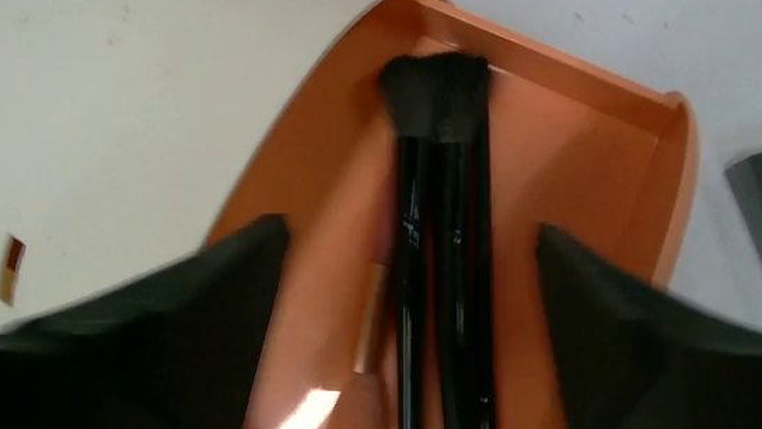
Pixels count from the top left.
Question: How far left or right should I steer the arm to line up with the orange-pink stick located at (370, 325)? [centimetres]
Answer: left by 1.6 centimetres

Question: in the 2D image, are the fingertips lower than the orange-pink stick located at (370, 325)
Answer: no

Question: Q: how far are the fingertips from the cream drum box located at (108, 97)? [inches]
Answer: 3.8 inches

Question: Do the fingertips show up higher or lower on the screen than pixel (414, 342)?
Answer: higher

